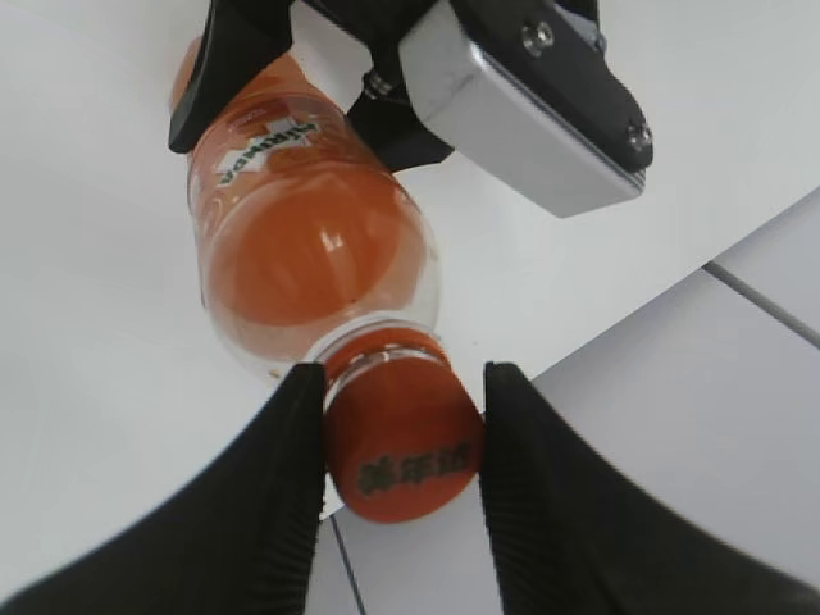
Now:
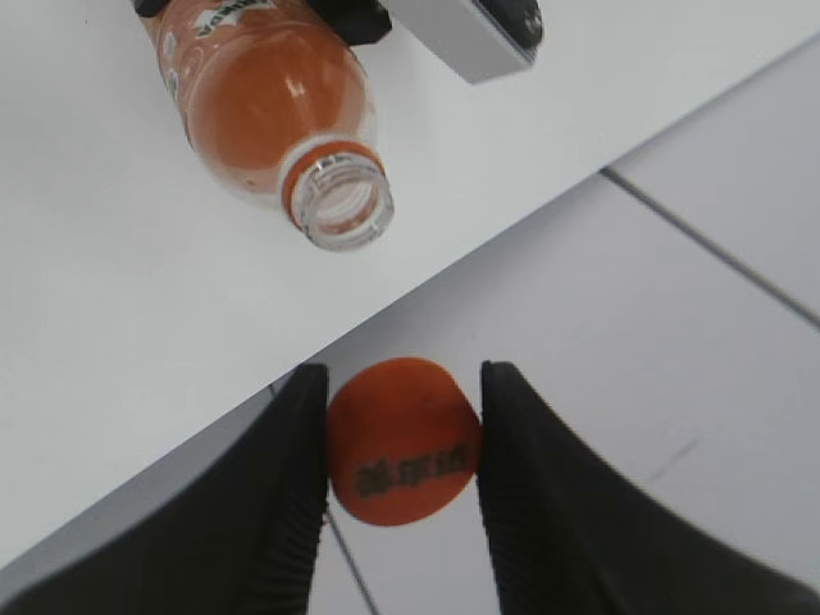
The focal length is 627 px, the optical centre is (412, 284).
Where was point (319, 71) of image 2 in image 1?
[364, 220]
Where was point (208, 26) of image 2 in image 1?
[230, 171]
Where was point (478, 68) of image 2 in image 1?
[570, 202]
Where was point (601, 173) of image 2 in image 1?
[703, 268]
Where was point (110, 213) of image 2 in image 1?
[157, 347]
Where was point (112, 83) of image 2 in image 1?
[157, 214]
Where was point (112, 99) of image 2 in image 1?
[157, 230]
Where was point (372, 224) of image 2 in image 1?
hidden
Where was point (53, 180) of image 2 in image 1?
[95, 317]
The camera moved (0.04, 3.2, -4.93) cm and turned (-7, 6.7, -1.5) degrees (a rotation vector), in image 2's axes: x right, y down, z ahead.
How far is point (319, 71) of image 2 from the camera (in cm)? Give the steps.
In image 1: (364, 220)
Lens distortion: small
Corrected for the turn = (364, 220) rotated by (7, -6.7, 1.5) degrees = (290, 137)
Parallax in y = 137 − 71 = 66 px
Pixels from centre = 137 − 284 = -147 px
Depth = (focal length × move down − pixels from centre × move ahead) ÷ parallax = (627 × 3.2 − (-147) × (-4.93)) ÷ 66 = (2006.4 − 724.71) ÷ 66 = 1281.69 ÷ 66 = 19.4 cm
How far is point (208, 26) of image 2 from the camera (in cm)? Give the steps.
In image 1: (230, 171)
Lens distortion: small
Corrected for the turn = (230, 171) rotated by (7, -6.7, 1.5) degrees = (144, 77)
Parallax in x = 144 − 208 = -64 px
Pixels from centre = 144 − 412 = -268 px
Depth = (focal length × move right − pixels from centre × move ahead) ÷ parallax = (627 × 0.04 − (-268) × (-4.93)) ÷ (-64) = (25.08 − 1321.24) ÷ (-64) = -1296.16 ÷ (-64) = 20.3 cm
